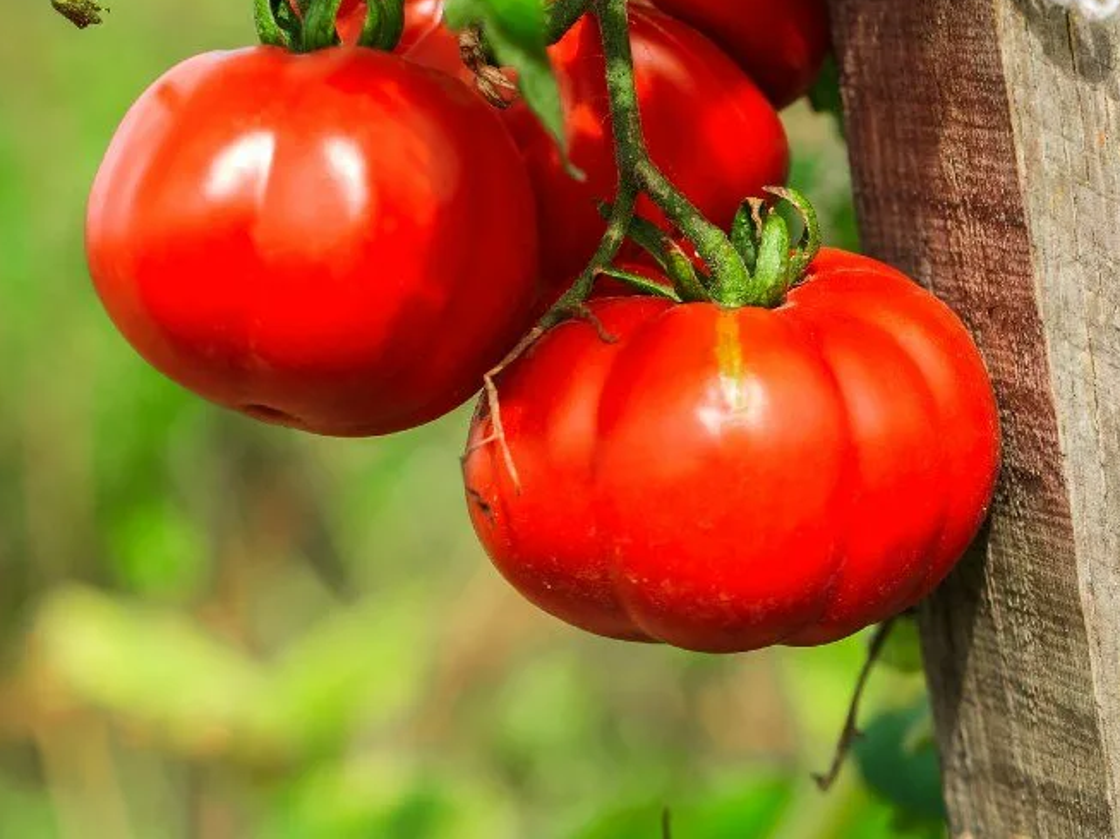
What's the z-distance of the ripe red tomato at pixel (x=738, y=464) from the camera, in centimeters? It's 43.9 cm away.
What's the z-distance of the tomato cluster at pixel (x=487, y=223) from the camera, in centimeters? It's 45.0 cm away.
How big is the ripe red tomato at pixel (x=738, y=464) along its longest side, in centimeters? My estimate is 8.4 cm.
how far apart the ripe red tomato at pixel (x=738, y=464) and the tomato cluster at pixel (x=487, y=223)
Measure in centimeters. Around 5.5 cm.
